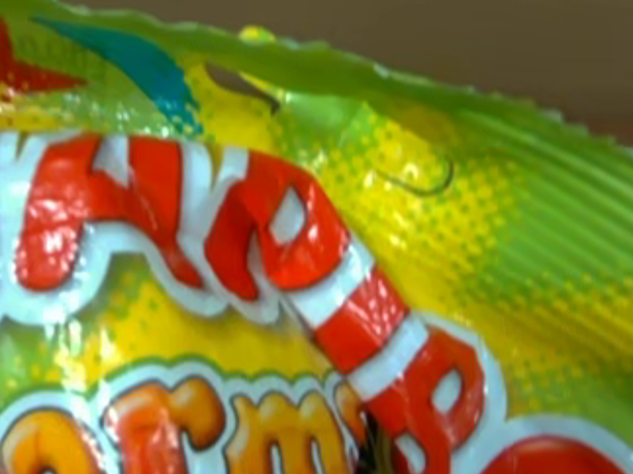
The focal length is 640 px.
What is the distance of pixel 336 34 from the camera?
0.303m

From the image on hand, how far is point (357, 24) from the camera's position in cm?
30.1

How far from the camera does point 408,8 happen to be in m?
0.299

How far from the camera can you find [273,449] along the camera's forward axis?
2.67 inches
